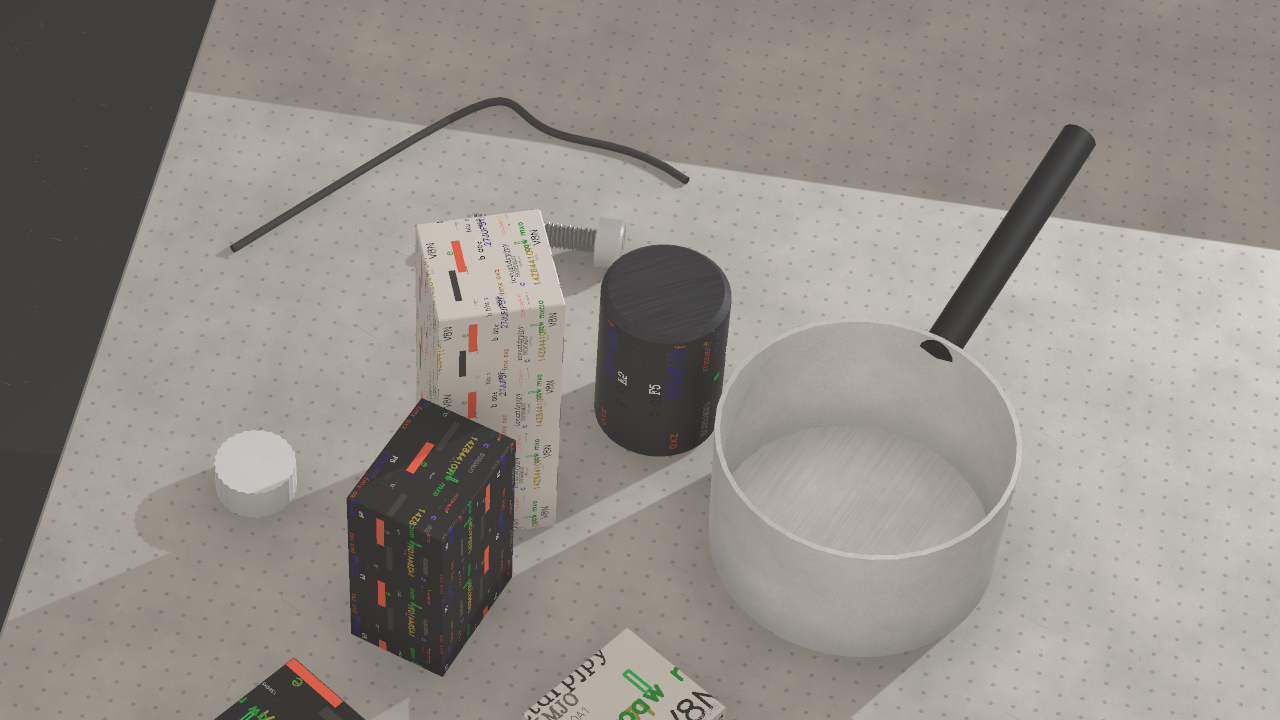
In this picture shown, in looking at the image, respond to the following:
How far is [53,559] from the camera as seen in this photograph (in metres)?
1.890

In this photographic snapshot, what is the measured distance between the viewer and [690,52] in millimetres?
2169

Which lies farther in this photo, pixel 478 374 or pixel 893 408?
pixel 893 408

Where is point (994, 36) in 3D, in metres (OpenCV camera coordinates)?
(0.231, -0.211, 2.191)

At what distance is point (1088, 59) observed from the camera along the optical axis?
85.90 inches

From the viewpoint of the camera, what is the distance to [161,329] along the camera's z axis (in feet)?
6.563

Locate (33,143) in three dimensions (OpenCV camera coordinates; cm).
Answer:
(-59.8, -21.4, 331.9)

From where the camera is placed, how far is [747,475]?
6.383ft

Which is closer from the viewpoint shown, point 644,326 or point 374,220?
point 644,326

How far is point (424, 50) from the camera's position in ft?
7.084

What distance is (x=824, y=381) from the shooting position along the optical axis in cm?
194.0

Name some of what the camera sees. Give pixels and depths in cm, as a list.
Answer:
- box [431,536]: 175.6 cm

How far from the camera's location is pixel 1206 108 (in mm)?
2158

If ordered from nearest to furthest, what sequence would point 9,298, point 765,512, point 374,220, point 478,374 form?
1. point 478,374
2. point 765,512
3. point 374,220
4. point 9,298

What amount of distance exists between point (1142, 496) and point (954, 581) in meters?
0.170

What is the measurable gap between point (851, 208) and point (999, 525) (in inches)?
12.36

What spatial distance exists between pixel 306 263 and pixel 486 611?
28.2cm

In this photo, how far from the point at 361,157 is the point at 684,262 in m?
0.284
